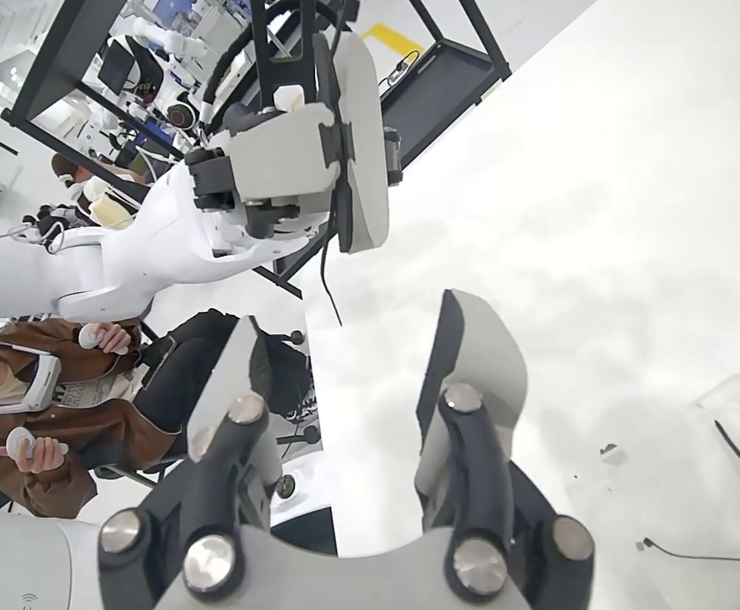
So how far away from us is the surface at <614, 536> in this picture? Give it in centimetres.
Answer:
Close to 20.9 cm.
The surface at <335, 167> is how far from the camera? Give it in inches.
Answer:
Its depth is about 3.7 in.
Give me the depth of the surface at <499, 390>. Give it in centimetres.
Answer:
8.6 cm, roughly.
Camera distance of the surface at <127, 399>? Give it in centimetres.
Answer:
About 91.0 cm.
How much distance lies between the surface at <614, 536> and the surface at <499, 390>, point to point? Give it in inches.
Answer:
I get 8.0 in.
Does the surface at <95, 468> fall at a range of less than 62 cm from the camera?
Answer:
no
